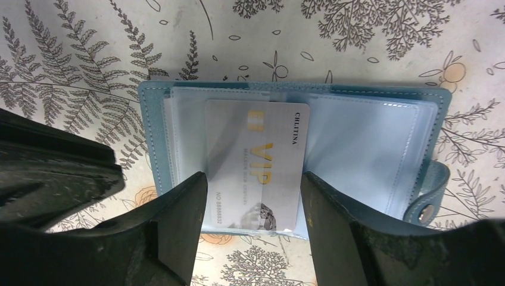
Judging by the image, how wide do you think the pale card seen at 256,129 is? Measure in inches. 2.1
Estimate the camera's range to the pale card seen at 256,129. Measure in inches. 5.4
